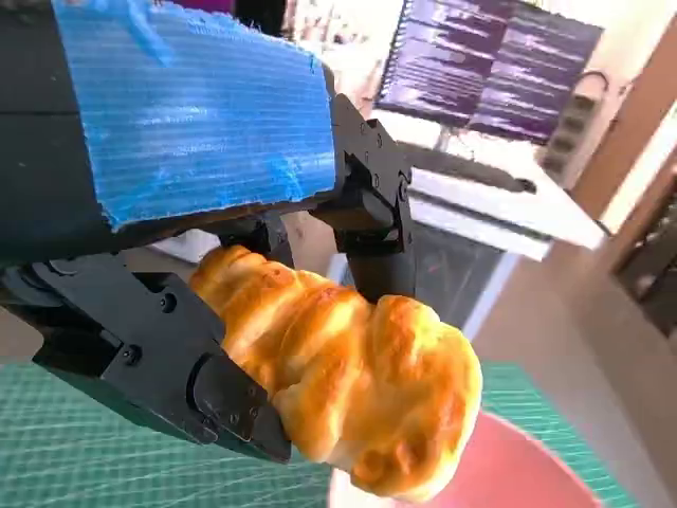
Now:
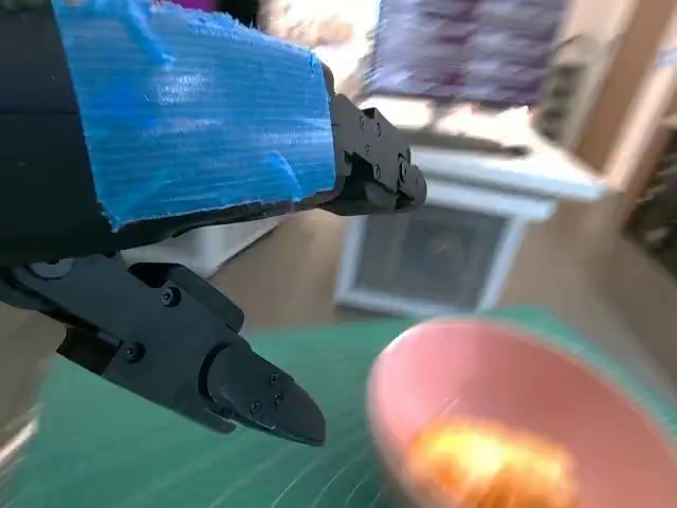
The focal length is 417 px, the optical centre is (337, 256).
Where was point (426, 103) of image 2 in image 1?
[437, 124]
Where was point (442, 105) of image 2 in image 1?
[453, 129]
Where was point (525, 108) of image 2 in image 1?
[532, 145]
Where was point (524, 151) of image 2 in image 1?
[527, 186]
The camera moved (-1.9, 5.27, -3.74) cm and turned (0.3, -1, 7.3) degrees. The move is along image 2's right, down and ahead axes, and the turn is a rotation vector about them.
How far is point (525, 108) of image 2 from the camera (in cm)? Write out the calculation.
Match in image 1: (532, 145)
Lens distortion: small
Corrected for the turn = (532, 145) rotated by (-0.3, 1, -7.3) degrees = (525, 122)
Parallax in y = 122 − 108 = 14 px
Pixels from centre = 122 − 256 = -134 px
Depth = (focal length × move down − pixels from centre × move ahead) / parallax = (417 × 5.27 − (-134) × (-3.74)) / 14 = (2197.59 − 501.16) / 14 = 1696.43 / 14 = 121.2 cm
